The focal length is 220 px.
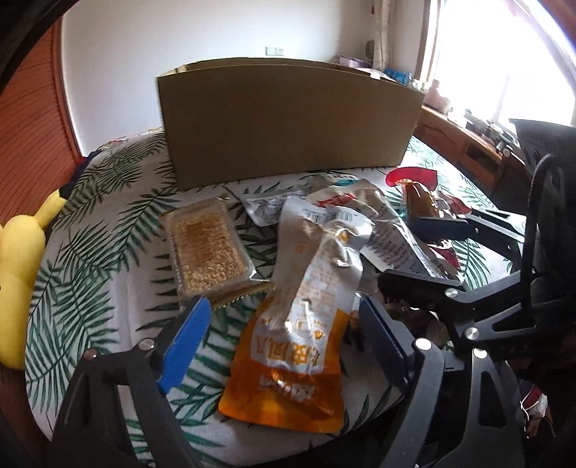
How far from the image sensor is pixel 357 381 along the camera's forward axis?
0.346 feet

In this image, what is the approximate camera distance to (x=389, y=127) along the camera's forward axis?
8.97 inches

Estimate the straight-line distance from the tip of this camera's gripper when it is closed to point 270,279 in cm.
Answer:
2.5

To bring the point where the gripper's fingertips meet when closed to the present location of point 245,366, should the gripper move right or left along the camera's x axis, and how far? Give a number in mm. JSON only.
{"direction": "left", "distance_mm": 22}

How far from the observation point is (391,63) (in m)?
1.38

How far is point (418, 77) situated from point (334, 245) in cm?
204.9

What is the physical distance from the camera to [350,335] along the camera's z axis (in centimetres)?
12.7

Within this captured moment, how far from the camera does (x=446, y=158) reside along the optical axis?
3.344 feet

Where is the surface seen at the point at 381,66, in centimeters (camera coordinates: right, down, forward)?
(85.3, -155.0, 139.2)

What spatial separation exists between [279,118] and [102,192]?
23.7cm

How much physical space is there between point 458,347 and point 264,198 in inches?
7.17

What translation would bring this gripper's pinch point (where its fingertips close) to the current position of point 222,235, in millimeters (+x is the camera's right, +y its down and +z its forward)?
(-44, -37, 19)

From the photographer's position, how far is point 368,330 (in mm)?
97

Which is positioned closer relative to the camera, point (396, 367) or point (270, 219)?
point (396, 367)

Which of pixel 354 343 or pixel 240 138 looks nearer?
pixel 354 343

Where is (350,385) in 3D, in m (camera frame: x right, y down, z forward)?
(0.037, 0.085, 0.104)

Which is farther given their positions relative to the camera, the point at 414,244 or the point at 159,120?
the point at 159,120

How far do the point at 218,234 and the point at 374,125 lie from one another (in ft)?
0.69

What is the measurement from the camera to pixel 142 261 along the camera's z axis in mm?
150

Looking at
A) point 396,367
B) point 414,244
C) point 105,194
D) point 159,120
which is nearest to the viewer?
point 396,367

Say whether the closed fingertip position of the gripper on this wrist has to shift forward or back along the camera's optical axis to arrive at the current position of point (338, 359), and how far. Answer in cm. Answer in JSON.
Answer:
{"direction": "back", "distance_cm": 2.3}

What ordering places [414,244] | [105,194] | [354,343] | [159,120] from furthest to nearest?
[159,120], [105,194], [414,244], [354,343]

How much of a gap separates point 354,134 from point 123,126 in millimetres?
2113

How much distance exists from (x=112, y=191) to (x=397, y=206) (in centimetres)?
34.2

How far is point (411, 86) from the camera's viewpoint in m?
1.26

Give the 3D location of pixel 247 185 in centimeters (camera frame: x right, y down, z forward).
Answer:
(-4.1, -5.5, 22.3)

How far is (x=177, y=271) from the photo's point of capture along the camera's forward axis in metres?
0.13
